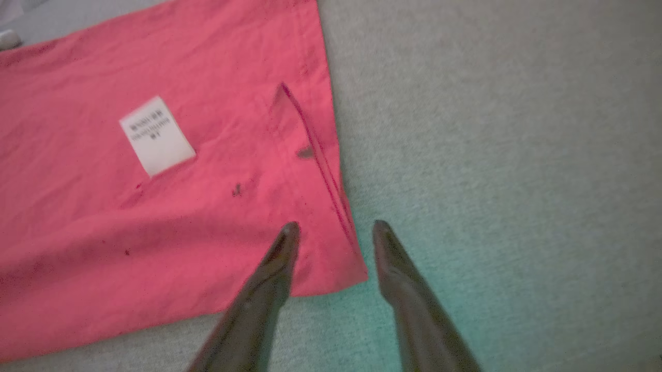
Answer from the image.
quick q: the point at column 137, row 324 under 300 mm from the cam? Return a boolean.
Answer: True
From the camera, how far is the point at column 390, row 158?
Answer: 133 mm
Depth order question: does the point at column 589, row 217 come after the point at column 506, row 19 going away from the camera? Return a boolean.
Answer: False
